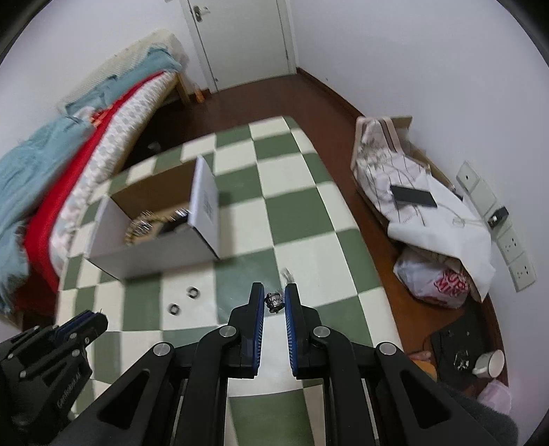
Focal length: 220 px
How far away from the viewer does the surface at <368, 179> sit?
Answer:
Approximately 60.9 cm.
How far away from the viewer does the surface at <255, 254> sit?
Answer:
Approximately 24.4 cm.
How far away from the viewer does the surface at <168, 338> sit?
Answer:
Approximately 19.6 cm.
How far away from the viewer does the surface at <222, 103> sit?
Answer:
Approximately 164.0 cm.
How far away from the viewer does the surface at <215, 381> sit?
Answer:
Approximately 4.7 cm.
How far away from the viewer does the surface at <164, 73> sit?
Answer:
Approximately 123.7 cm.
